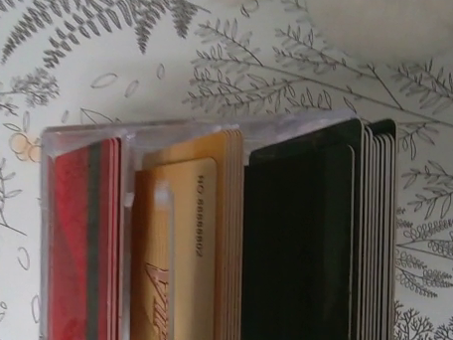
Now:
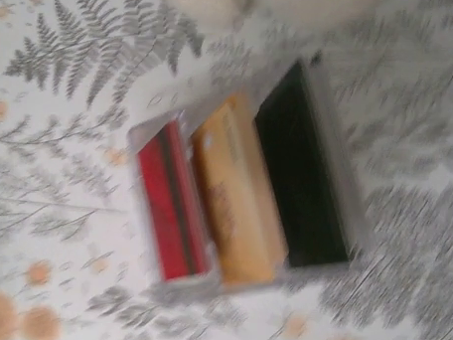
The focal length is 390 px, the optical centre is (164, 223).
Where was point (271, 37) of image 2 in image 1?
[290, 42]
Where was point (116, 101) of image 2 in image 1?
[46, 65]
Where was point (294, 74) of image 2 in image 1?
[337, 144]
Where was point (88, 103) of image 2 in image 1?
[4, 54]
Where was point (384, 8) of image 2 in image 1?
[451, 53]
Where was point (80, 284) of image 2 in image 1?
out of view
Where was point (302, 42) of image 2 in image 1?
[330, 64]
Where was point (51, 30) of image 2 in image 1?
out of view
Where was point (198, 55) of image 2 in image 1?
[180, 34]
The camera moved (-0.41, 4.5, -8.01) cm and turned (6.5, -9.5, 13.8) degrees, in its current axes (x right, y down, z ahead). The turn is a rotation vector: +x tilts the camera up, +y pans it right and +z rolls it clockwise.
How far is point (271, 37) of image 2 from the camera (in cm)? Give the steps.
Match in image 1: (290, 42)
Lens distortion: small
With the camera's turn undone = (290, 42) rotated by (-6.5, 9.5, -13.8) degrees = (313, 52)
Shift in x = 313 - 271 = 42 px
Pixels from centre = 313 - 164 = 149 px
Depth = (focal length · move right - pixels from centre · move ahead) / shift = (390 · (-0.41) - 149 · (-8.01)) / 42 = (-159.9 - (-1193.49)) / 42 = 1033.59 / 42 = 24.6 cm
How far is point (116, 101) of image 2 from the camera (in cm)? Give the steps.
Match in image 1: (46, 65)
Lens distortion: small
With the camera's turn undone = (46, 65) rotated by (-6.5, 9.5, -13.8) degrees = (90, 142)
Shift in y = 142 - 101 = 41 px
Pixels from centre = 142 - 223 = -81 px
Depth = (focal length · move down - pixels from centre · move ahead) / shift = (390 · 4.5 - (-81) · (-8.01)) / 41 = (1755 - 648.81) / 41 = 1106.19 / 41 = 27.0 cm
